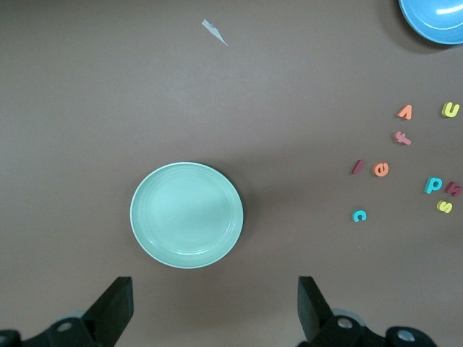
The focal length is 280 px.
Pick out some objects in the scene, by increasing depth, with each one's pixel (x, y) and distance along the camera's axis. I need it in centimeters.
1. white paper scrap: [213, 30]; 45.6 cm
2. colorful plastic letter: [406, 113]; 49.1 cm
3. colorful plastic letter: [447, 111]; 49.3 cm
4. colorful plastic letter: [401, 137]; 49.9 cm
5. colorful plastic letter: [359, 163]; 50.8 cm
6. blue plate: [184, 215]; 51.2 cm
7. colorful plastic letter: [380, 169]; 51.2 cm
8. colorful plastic letter: [433, 183]; 52.6 cm
9. colorful plastic letter: [359, 215]; 52.7 cm
10. colorful plastic letter: [443, 206]; 53.0 cm

